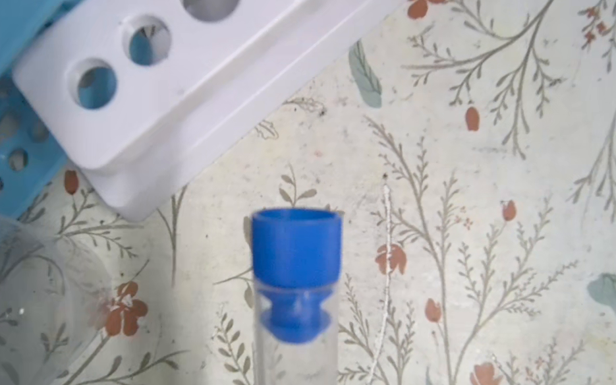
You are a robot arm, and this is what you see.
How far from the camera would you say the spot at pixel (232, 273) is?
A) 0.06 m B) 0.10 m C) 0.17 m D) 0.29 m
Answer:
C
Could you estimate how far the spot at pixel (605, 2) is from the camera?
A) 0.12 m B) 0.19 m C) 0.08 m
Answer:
B
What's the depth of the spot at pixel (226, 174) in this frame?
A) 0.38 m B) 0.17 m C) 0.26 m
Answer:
B
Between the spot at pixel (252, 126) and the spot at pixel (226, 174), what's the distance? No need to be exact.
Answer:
0.02 m
